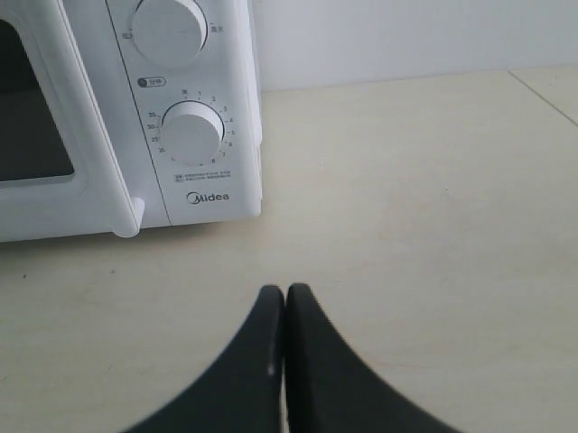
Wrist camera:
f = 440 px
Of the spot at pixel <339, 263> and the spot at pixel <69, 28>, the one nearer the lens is the spot at pixel <69, 28>.
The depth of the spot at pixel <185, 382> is 29 cm.
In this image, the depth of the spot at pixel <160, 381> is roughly 29 cm.
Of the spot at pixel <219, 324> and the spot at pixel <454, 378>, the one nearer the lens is the spot at pixel <454, 378>.
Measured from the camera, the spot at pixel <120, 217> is 35 cm away.
